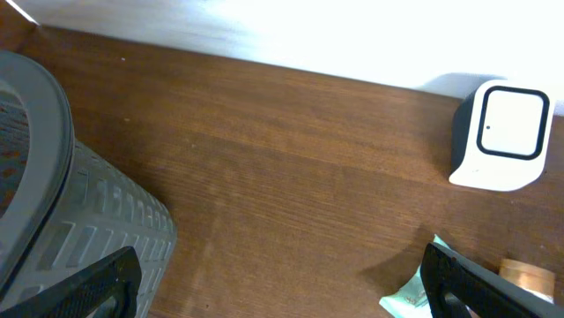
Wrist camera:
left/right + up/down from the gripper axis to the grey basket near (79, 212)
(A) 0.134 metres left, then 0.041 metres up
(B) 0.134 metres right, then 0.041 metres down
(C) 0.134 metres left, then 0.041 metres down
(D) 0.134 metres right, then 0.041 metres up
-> (C)
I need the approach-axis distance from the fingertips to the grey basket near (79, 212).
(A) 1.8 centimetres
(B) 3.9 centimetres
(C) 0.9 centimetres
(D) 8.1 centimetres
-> (D)
